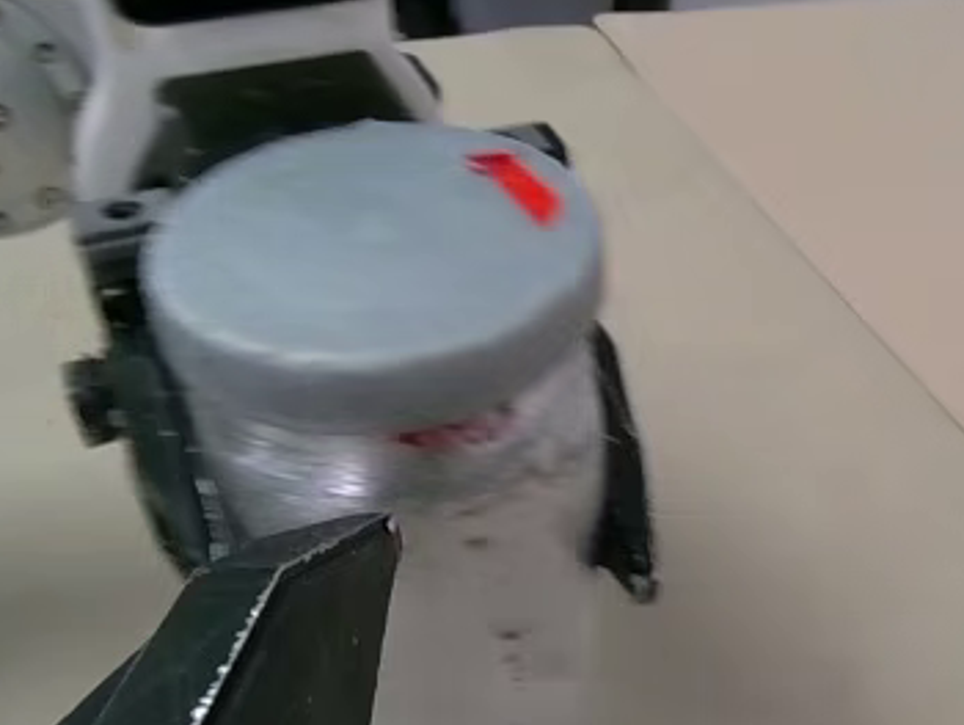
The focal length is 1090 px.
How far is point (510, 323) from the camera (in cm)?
10.4
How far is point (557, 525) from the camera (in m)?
0.124
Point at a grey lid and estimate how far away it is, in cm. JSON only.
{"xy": [342, 279], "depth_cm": 10.7}
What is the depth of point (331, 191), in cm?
11.9
